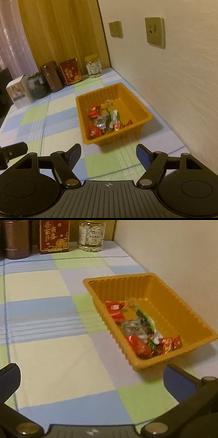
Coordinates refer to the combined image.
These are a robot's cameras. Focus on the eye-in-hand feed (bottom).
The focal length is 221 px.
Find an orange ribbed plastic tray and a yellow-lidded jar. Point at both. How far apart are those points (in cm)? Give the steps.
Orange ribbed plastic tray: pixel (186, 314), depth ≈ 47.5 cm
Yellow-lidded jar: pixel (92, 231), depth ≈ 74.8 cm
Gap in the image plane ≈ 36.3 cm
Depth gap = 74.8 - 47.5 = 27.3 cm
Distance = √(gap in the image plane² + depth gap²) = √(36.3² + 27.3²) = 45.4 cm
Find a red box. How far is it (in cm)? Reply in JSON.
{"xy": [55, 230], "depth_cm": 70.6}
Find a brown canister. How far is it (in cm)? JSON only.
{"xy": [15, 229], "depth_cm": 64.6}
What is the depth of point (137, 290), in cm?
57.6
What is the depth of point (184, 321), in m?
0.48
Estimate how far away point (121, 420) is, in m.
0.32
